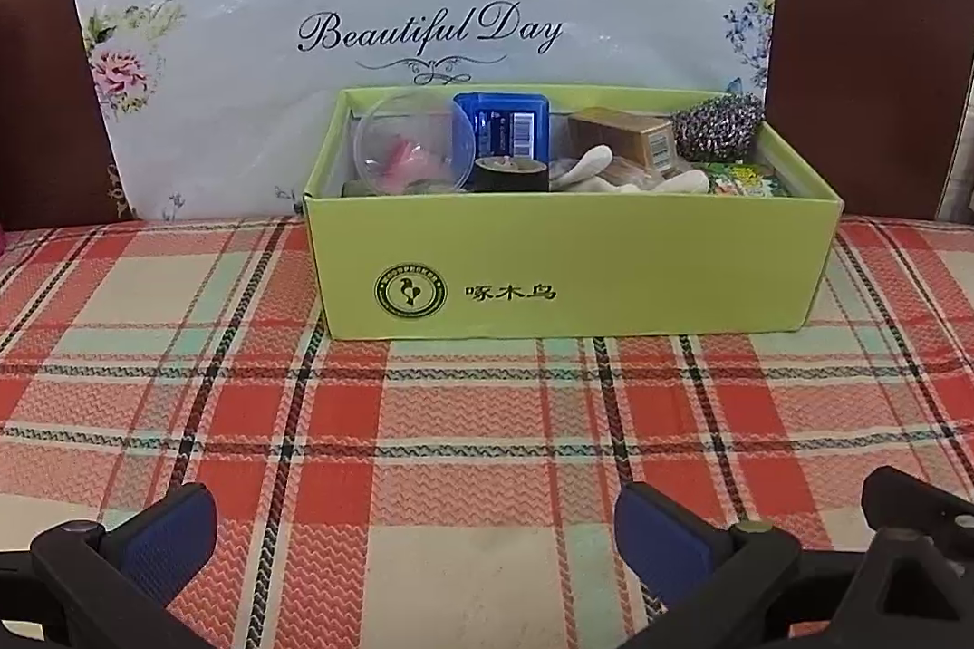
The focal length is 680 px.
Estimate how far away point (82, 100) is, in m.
0.447
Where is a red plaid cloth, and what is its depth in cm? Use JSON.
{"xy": [415, 503], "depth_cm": 28.7}
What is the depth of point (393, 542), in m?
0.272
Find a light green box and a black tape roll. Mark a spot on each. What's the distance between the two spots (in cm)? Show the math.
Light green box: pixel (405, 266), depth ≈ 33.6 cm
Black tape roll: pixel (496, 176), depth ≈ 36.9 cm
Difference across the image ≈ 7.3 cm
Depth difference = 36.9 - 33.6 = 3.3 cm
Distance = √(difference across the image² + depth difference²) = √(7.3² + 3.3²) = 8.0 cm
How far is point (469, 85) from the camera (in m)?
0.432
